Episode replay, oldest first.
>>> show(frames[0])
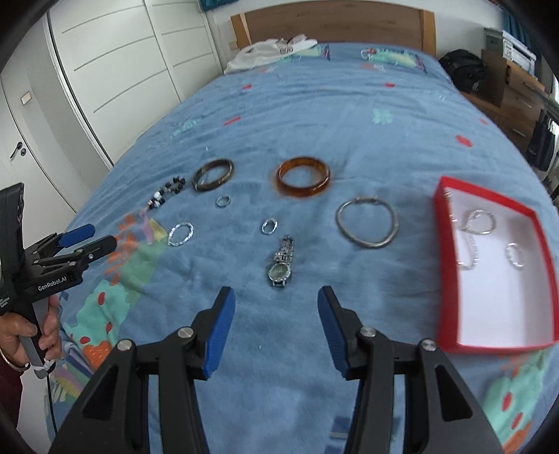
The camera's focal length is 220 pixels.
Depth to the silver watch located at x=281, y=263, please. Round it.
22 centimetres
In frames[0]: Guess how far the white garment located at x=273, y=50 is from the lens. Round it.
96 centimetres
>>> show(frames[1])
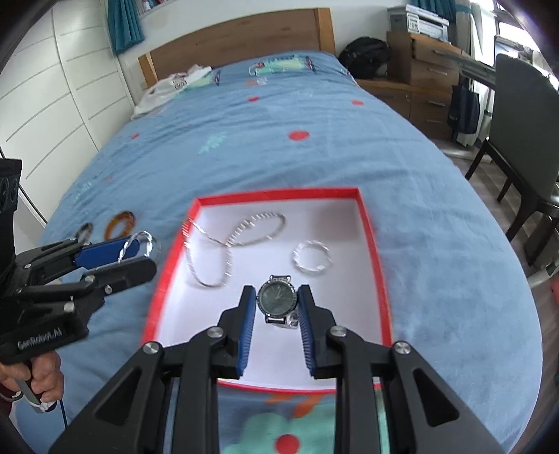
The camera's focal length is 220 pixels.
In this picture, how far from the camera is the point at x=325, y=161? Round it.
32 centimetres
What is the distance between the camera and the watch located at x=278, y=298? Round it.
12 centimetres
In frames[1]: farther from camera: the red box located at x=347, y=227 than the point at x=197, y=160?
No
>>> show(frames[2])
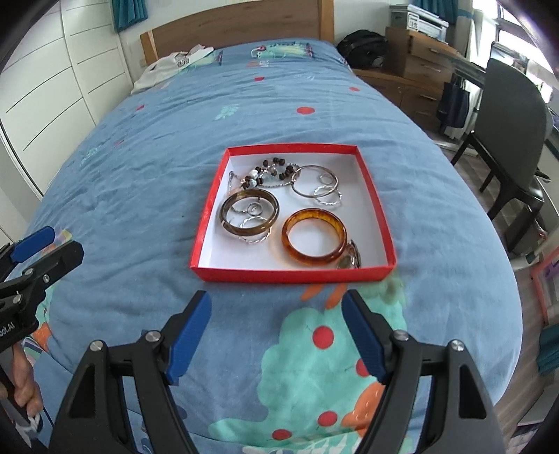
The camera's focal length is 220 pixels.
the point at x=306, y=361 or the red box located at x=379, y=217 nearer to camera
The point at x=306, y=361
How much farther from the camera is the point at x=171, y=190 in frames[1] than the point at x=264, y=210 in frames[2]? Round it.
7 centimetres
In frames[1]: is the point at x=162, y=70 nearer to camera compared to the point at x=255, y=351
No
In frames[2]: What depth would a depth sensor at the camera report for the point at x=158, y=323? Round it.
20 centimetres
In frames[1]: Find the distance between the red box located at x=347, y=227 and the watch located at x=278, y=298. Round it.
15 centimetres
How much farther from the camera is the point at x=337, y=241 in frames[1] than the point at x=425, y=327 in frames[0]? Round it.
9 centimetres
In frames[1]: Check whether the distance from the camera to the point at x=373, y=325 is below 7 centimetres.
No
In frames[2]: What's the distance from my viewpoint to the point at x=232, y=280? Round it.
22 centimetres
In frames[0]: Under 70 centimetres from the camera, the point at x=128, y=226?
Yes
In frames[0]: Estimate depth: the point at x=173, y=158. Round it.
42 centimetres
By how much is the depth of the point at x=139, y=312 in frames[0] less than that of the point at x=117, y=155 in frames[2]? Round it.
21 centimetres
